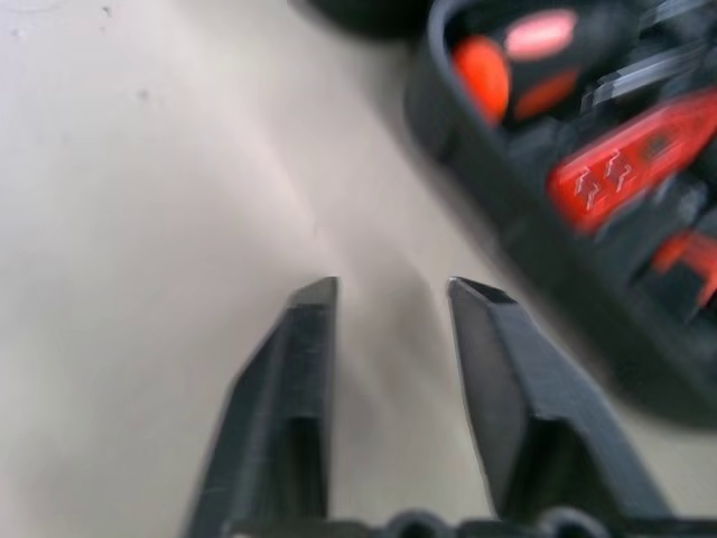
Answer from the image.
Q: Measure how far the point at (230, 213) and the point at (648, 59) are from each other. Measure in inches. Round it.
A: 5 inches
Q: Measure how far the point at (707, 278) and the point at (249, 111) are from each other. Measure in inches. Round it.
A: 5 inches
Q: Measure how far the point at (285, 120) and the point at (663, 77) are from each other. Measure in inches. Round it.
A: 5 inches
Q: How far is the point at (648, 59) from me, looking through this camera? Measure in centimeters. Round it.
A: 14 centimeters
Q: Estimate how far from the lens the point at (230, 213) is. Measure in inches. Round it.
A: 4 inches
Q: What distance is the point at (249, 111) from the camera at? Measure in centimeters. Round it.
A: 13 centimeters
